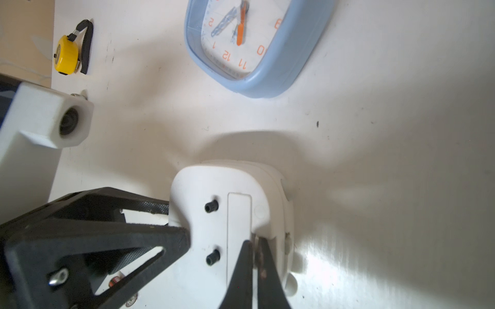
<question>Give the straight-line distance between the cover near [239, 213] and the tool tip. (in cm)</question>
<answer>1.9 centimeters</answer>
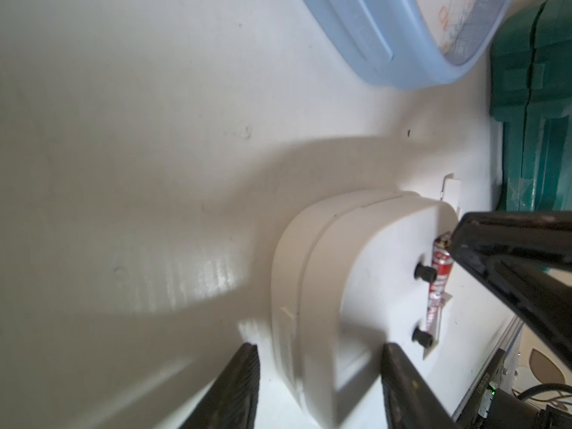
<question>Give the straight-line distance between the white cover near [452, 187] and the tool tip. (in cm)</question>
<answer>16.1 centimeters</answer>
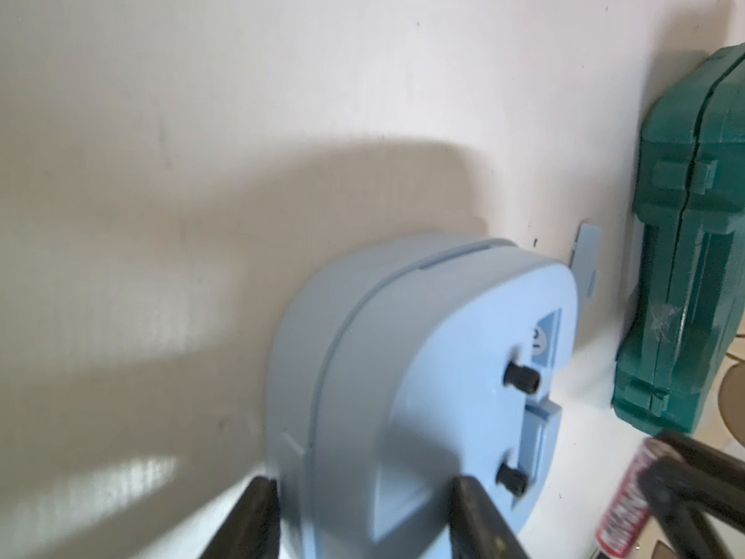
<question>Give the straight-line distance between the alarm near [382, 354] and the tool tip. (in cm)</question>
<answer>3.7 centimeters</answer>
